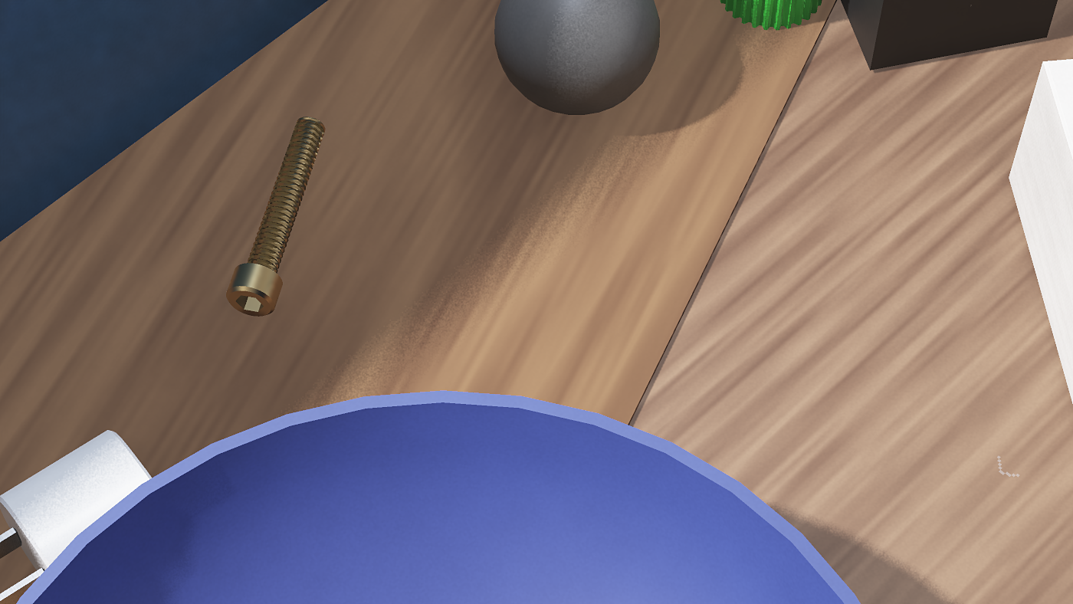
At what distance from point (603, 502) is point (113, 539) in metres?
0.104

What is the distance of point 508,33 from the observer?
54.3 cm

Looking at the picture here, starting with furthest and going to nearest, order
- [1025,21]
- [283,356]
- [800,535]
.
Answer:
[1025,21] → [283,356] → [800,535]

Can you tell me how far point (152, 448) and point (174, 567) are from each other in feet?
0.200

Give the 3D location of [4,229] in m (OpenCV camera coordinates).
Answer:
(-0.134, -0.018, 0.544)

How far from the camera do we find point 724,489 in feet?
1.465

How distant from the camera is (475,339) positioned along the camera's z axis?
20.79 inches

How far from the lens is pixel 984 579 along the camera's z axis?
493 mm

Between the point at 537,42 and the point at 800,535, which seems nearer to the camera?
the point at 800,535

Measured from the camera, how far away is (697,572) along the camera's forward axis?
0.459 meters

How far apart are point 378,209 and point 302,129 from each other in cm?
2.9

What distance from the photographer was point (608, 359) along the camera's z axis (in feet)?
1.722

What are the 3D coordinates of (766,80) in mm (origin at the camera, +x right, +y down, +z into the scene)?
(61, -59, 574)

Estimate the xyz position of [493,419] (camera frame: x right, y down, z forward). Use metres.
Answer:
(-0.009, 0.025, 0.460)

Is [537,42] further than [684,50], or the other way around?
[684,50]

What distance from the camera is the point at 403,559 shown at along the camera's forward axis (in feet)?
1.551

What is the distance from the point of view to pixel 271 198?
54.3cm

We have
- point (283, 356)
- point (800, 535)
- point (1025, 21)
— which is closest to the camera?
point (800, 535)

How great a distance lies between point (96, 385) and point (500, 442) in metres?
0.115

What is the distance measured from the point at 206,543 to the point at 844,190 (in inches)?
7.70

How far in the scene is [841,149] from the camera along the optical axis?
56.3cm

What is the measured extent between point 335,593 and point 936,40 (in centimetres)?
22.5

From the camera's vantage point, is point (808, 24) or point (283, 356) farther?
point (808, 24)
